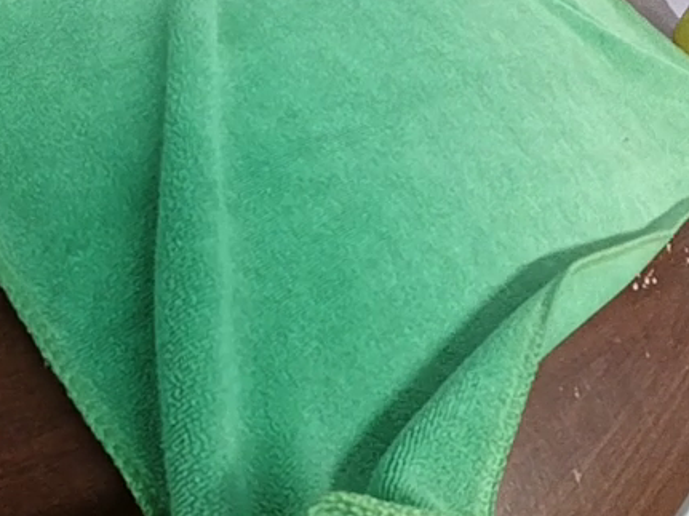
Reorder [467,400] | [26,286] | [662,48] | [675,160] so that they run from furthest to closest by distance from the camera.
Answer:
1. [662,48]
2. [675,160]
3. [467,400]
4. [26,286]

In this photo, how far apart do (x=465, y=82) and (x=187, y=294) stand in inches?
6.71

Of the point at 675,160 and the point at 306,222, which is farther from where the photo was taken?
the point at 675,160

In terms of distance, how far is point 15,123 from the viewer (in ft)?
0.448

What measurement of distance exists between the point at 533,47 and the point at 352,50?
0.139 metres

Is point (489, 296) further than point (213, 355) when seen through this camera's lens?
Yes

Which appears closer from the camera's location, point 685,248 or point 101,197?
point 101,197

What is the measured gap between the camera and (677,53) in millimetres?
413

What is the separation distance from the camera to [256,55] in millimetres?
188

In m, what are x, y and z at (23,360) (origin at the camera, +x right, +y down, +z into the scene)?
(-0.080, 0.024, 0.115)

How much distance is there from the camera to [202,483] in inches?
4.47

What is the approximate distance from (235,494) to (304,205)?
89 millimetres

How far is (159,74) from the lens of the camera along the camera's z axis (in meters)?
0.164

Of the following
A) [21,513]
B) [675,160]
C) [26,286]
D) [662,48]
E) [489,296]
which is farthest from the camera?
[662,48]

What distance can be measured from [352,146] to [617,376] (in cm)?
15.0

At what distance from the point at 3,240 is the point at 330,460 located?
0.106 m

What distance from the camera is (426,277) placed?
178mm

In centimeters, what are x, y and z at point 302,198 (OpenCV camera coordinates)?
(-1.3, -1.9, 16.9)

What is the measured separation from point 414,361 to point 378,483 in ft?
0.135

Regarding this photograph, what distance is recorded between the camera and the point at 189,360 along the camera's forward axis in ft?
0.414

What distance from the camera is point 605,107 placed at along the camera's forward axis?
0.305 metres

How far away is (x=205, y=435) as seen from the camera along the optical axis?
0.119m

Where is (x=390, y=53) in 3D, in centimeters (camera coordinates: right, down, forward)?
(2.1, -8.9, 22.4)
